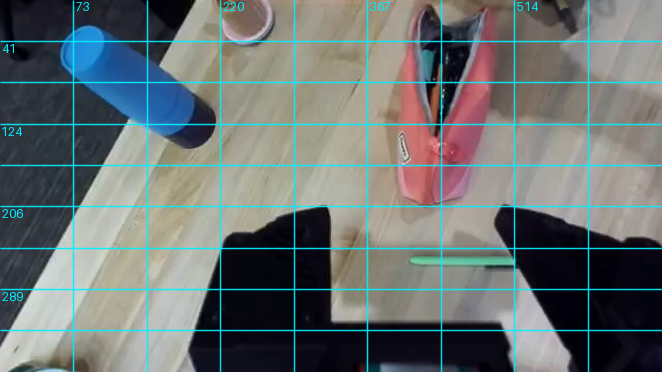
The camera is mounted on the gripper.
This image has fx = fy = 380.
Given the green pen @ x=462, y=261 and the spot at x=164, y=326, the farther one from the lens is the spot at x=164, y=326.
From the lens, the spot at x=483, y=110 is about 41.3 cm away.
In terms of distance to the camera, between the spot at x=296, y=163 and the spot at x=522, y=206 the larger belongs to the spot at x=296, y=163.
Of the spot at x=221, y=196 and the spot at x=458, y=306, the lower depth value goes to the spot at x=458, y=306.
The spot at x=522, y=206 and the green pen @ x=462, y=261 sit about 9.6 cm from each other.
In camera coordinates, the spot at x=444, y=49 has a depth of 47.0 cm.
